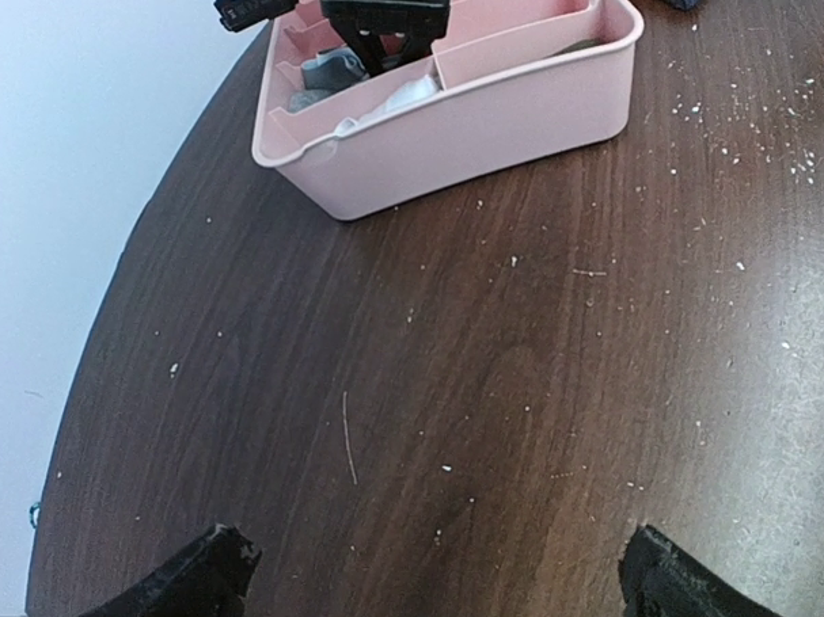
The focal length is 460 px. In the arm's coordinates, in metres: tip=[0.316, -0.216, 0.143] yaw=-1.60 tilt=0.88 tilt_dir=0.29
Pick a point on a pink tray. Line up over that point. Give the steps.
Pink tray: pixel (513, 102)
Spot straight below the gripper: (525, 529)
Error right in the image ≈ 0.022 m (as if seen from straight overhead; perspective puts the point's pixel left of the landing spot)
Error up in the image ≈ 0.207 m
Image right, in the arm's axes = (cos(yaw), sin(yaw)) = (cos(-1.60), sin(-1.60)) = (-0.029, -1.000)
Image up, in the arm's axes = (-sin(yaw), cos(yaw)) = (1.000, -0.029)
Move = error right × image right + error up × image up = 0.022 × (-0.029, -1.000) + 0.207 × (1.000, -0.029) = (0.206, -0.028) m
New position = tip + move = (0.316, -0.216) + (0.206, -0.028) = (0.522, -0.244) m
Distance to move = √(0.206² + (-0.028)²) = 0.208 m
Lined up already (within 0.02 m)? 0.208 ≥ 0.02, so no
